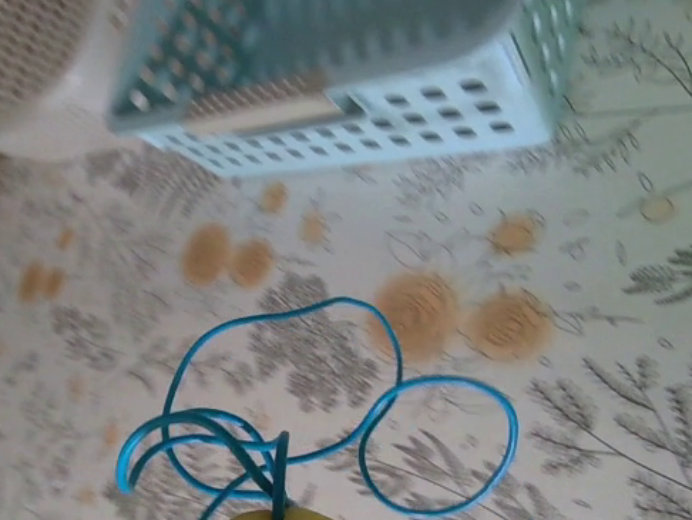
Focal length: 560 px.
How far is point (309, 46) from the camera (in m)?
0.324
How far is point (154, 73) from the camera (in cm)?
30.3
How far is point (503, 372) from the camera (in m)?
0.214
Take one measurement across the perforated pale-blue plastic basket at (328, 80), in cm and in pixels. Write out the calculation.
Actual span ≈ 21.1 cm
Edges: (120, 81), (565, 81)
Span in pixels = 565 - 120 = 445 px
